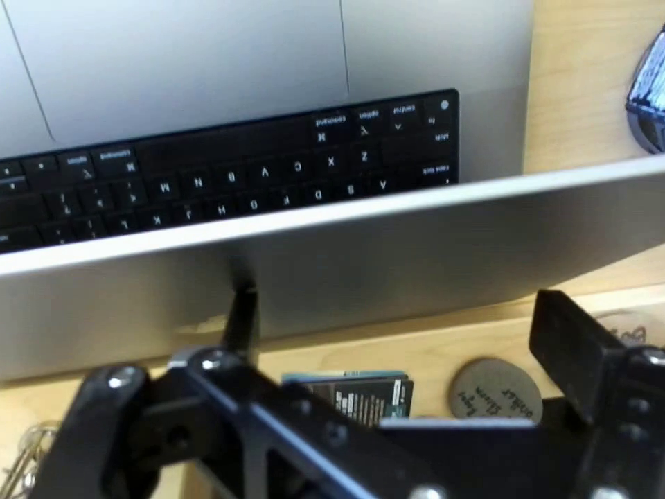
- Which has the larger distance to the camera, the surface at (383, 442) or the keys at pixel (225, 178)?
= keys at pixel (225, 178)
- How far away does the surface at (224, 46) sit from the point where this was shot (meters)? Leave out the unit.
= 0.246
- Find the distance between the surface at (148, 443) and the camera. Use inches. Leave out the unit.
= 4.3
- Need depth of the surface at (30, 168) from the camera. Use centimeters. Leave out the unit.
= 25.8
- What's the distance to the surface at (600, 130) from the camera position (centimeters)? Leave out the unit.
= 30.5
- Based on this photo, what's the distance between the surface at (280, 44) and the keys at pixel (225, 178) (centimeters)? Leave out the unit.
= 7.5
